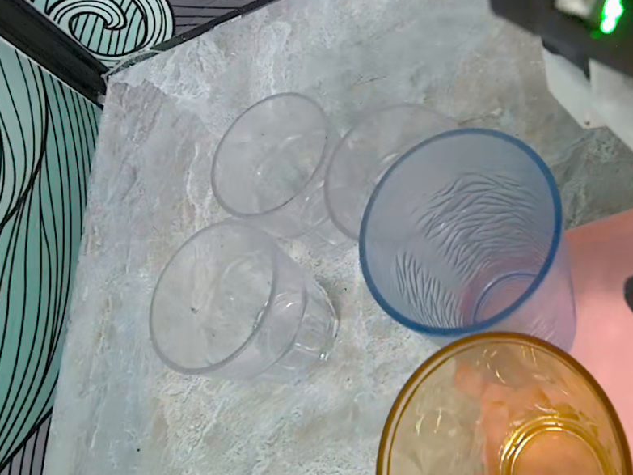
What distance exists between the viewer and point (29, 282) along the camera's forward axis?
1.867 ft

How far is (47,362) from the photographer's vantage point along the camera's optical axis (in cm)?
56.4

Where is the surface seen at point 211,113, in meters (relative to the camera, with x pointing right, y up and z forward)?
(-0.091, 0.109, 0.536)

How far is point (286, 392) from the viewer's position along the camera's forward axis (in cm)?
38.9

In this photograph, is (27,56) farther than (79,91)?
No

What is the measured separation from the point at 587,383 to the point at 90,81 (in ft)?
2.077

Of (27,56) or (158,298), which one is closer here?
(158,298)

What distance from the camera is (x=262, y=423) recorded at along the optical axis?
39.0 centimetres

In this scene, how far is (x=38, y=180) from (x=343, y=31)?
0.328 m

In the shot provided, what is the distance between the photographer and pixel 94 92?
0.673 meters

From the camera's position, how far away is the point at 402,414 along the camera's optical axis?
0.638 ft

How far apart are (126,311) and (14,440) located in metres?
0.135

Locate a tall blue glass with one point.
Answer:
(462, 232)

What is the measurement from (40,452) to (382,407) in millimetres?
332

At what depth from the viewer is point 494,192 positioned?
0.239 meters

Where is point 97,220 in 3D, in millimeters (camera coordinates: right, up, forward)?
(-188, 17, 554)

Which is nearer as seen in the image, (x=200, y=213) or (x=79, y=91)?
(x=200, y=213)

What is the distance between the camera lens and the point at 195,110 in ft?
1.804
